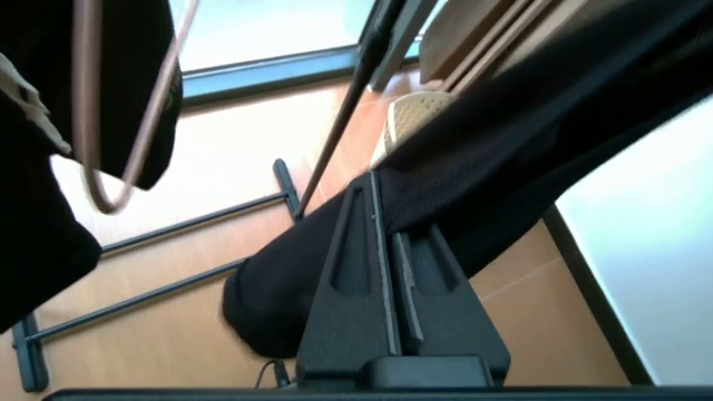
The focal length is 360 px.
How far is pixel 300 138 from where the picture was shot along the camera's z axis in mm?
1249

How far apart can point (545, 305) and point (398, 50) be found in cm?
105.2

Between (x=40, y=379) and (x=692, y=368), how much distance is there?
69.44 inches

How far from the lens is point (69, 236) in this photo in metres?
0.424

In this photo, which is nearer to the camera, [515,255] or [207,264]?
[207,264]

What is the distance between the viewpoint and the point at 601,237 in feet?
3.948

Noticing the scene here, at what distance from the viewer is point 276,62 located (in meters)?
1.293

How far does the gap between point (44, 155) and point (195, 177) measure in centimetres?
81.9

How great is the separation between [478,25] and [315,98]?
2.010 feet

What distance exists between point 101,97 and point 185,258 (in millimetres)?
754

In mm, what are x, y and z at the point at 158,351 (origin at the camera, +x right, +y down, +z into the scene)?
(-509, 398, 938)

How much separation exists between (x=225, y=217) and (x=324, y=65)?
0.668m

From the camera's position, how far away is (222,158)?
115.5 centimetres

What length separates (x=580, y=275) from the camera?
1310 mm

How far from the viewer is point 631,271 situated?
45.01 inches

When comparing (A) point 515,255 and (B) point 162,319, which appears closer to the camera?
(B) point 162,319

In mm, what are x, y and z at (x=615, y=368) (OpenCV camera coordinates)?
(928, 598, 1262)

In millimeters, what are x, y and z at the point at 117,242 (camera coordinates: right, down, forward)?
(-649, 118, 989)

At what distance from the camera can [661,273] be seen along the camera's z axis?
106.1cm

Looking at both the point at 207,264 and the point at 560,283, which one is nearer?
the point at 207,264

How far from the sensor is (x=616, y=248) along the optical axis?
1.162m
